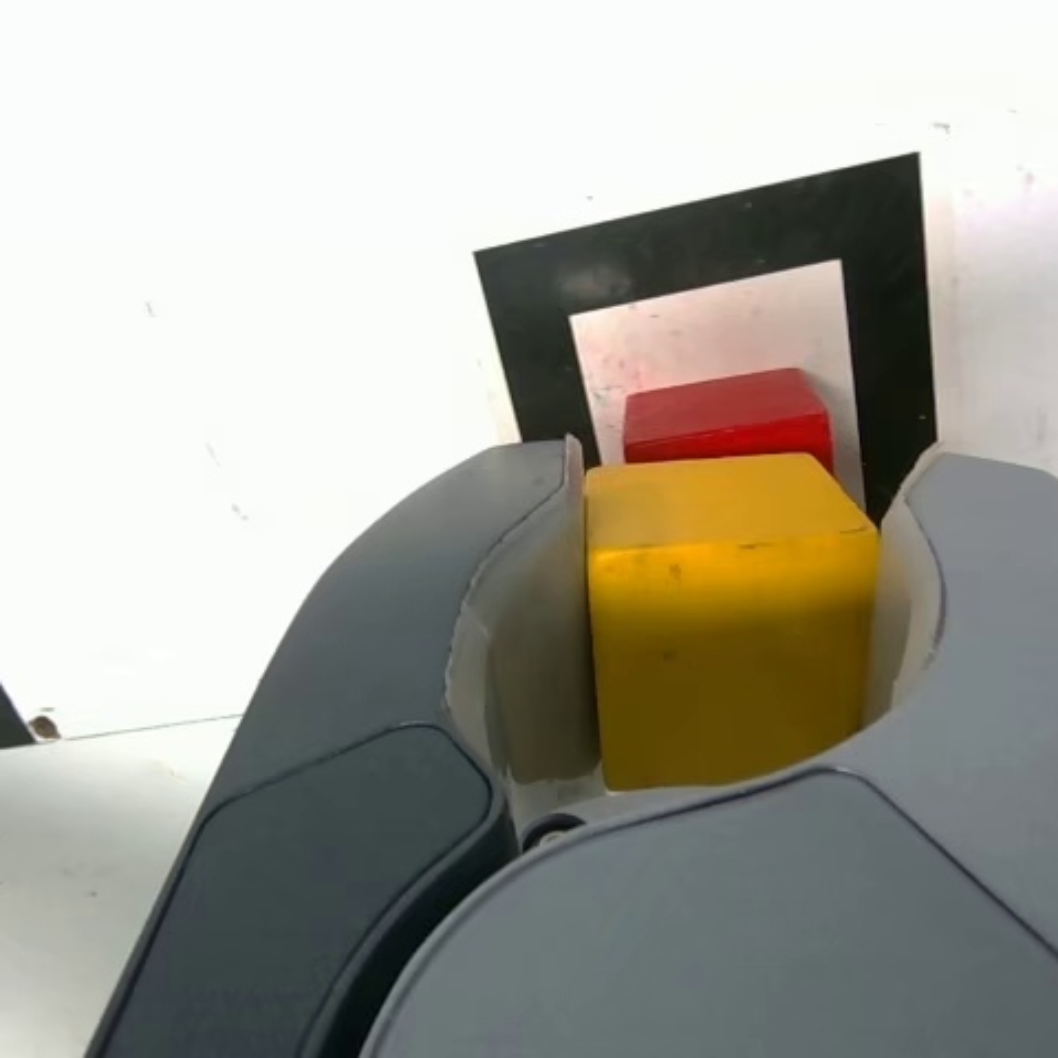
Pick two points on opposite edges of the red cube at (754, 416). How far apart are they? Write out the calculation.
Real size ≈ 4.3 cm
Opposite edges: (627, 411), (828, 420)
Size in the image = √((828 - 627)² + (420 - 411)²) = 201 px
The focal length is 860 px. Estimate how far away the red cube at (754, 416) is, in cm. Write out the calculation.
Depth = focal length · real size / size in the image = 860 · 4.3 / 201 = 18.4 cm
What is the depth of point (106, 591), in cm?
23.4
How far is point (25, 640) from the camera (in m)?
0.243
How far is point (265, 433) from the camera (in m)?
0.212
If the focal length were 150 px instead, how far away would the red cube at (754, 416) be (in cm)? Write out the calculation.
Depth = focal length · real size / size in the image = 150 · 4.3 / 201 = 3.2 cm
